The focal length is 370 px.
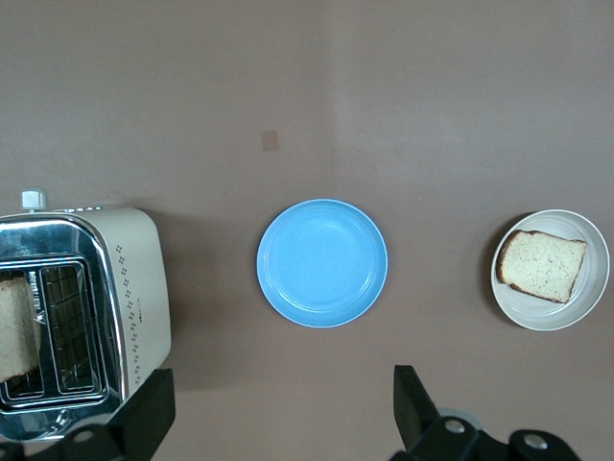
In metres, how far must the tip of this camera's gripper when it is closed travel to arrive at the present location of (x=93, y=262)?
0.314

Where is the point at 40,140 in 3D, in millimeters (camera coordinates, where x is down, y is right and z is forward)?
(-137, -393, 537)

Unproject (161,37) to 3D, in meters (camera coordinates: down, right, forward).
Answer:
(-0.284, -0.214, 0.532)

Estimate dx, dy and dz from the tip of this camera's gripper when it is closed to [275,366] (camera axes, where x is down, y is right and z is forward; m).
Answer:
(0.151, -0.045, 0.437)

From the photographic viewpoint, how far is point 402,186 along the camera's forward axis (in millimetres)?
581

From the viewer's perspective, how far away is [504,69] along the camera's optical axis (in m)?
0.570

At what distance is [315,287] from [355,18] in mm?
409

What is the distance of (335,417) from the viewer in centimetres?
61.9

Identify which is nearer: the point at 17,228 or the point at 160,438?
the point at 160,438

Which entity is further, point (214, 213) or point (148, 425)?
point (214, 213)

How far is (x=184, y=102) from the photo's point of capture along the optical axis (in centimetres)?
54.4

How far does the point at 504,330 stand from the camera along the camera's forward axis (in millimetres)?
620

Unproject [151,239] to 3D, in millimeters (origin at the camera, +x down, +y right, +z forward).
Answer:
(7, -222, 516)

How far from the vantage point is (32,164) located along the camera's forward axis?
540 millimetres

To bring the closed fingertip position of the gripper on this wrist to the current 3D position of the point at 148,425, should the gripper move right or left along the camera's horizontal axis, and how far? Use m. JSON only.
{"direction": "left", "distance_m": 0.045}

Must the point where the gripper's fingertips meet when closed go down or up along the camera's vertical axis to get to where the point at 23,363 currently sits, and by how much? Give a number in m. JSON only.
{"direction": "down", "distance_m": 0.075}

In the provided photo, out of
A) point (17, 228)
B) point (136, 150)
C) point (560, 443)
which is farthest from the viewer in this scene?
point (136, 150)

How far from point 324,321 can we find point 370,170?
24.5 cm

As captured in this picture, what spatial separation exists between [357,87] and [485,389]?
542 millimetres

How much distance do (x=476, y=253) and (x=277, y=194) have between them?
0.334m

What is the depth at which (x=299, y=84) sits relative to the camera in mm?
552

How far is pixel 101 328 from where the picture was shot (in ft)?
1.311

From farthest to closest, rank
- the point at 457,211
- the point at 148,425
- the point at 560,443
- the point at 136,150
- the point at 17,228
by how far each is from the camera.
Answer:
1. the point at 457,211
2. the point at 136,150
3. the point at 17,228
4. the point at 148,425
5. the point at 560,443

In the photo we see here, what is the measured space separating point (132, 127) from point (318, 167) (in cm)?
28.0

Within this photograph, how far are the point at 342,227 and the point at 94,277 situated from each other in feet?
1.106

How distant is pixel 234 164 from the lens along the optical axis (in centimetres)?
56.0
